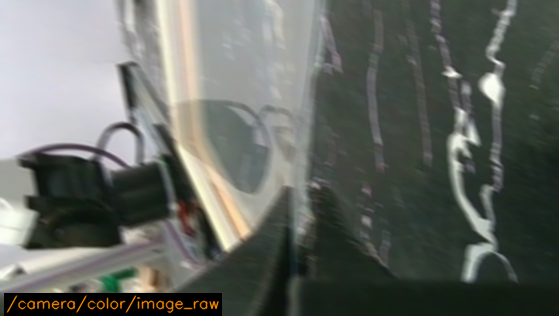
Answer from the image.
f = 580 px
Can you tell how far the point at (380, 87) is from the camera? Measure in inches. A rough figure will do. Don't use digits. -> seven inches
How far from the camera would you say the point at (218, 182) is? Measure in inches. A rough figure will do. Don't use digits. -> sixteen inches
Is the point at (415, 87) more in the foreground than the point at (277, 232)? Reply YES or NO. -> NO
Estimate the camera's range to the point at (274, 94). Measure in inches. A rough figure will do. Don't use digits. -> eleven inches
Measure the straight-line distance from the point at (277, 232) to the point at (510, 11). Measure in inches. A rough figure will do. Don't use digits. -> three inches
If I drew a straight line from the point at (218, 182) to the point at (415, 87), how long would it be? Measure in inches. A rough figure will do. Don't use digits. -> ten inches
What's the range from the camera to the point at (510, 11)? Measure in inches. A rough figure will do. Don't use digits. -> five inches
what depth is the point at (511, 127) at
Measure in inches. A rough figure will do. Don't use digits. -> five inches
